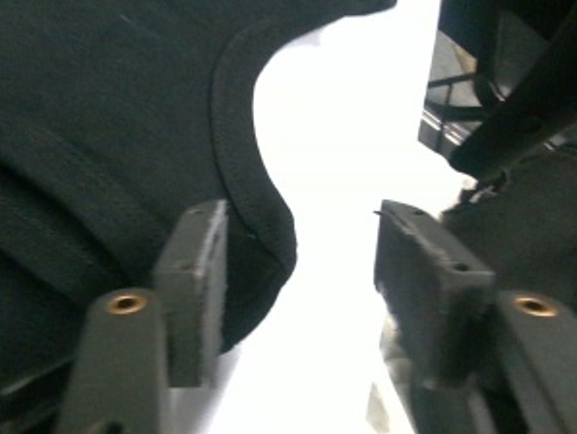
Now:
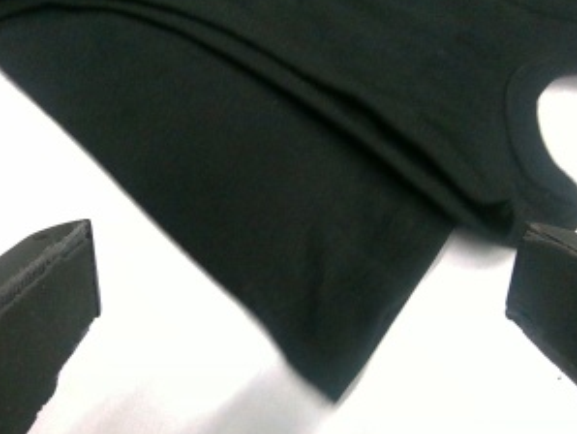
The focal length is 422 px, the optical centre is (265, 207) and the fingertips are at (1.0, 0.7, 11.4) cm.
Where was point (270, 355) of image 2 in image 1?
out of view
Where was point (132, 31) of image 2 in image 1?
out of view
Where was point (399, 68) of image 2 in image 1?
[50, 54]
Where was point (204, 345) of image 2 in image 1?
out of view
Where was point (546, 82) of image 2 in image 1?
[270, 54]
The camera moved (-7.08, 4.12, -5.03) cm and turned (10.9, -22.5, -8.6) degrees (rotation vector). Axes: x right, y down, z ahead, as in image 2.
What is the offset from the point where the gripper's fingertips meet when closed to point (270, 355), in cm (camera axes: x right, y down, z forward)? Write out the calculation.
Match in image 1: out of view, so can't triangulate
Depth by eye ≈ 13.0 cm
Right of the camera = (x - centre x) · depth / focal length = (270 - 265) · 13.0 / 422 = 0.2 cm
Down from the camera = (y - centre y) · depth / focal length = (355 - 207) · 13.0 / 422 = 4.6 cm
Offset = (right, down, depth) - fingertips = (0.2, 4.6, 13.0) - (1.0, 0.7, 11.4) = (-0.8, 3.9, 1.6) cm
Between the fingers? no
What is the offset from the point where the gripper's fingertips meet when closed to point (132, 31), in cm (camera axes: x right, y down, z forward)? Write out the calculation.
Match in image 1: out of view, so can't triangulate
Depth by eye ≈ 18.9 cm
Right of the camera = (x - centre x) · depth / focal length = (132 - 265) · 18.9 / 422 = -6.0 cm
Down from the camera = (y - centre y) · depth / focal length = (31 - 207) · 18.9 / 422 = -7.9 cm
Offset = (right, down, depth) - fingertips = (-6.0, -7.9, 18.9) - (1.0, 0.7, 11.4) = (-7.0, -8.6, 7.5) cm
Between the fingers? no
